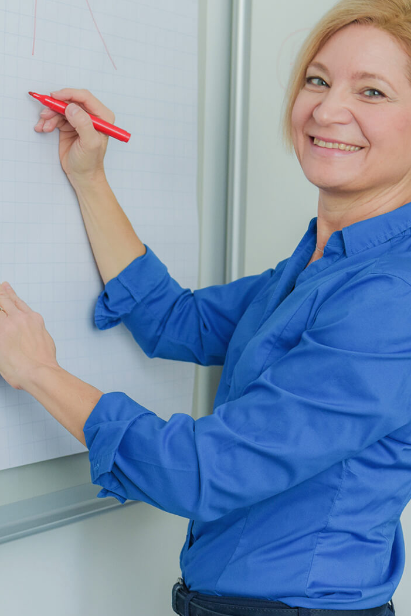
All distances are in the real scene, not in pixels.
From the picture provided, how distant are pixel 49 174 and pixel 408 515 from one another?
3.53ft

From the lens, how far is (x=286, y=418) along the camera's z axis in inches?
30.9

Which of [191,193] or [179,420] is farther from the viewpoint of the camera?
[191,193]

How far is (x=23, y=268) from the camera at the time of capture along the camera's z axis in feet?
3.06

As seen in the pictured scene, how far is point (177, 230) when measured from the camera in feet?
3.72

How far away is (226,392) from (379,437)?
261mm

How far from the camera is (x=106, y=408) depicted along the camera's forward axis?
84cm

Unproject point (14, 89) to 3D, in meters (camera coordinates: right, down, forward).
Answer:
(-0.22, -0.26, 0.90)

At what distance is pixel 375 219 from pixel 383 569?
440mm

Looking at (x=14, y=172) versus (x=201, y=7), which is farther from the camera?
(x=201, y=7)

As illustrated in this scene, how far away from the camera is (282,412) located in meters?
0.79

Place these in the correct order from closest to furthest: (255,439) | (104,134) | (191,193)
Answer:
(255,439) → (104,134) → (191,193)

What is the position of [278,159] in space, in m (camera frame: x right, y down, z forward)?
(0.12, -0.25, 1.27)

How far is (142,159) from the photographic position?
3.49ft

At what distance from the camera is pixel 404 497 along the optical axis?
36.9 inches

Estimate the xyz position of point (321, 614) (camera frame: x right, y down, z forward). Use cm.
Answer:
(14, 36, 89)

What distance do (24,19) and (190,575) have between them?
71cm

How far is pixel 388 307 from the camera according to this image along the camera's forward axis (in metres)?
0.80

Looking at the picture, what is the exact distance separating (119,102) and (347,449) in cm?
54

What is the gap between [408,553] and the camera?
1609 millimetres

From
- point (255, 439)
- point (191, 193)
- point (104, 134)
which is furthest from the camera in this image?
point (191, 193)

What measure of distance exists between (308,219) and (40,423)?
0.63 metres

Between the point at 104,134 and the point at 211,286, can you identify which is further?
the point at 211,286
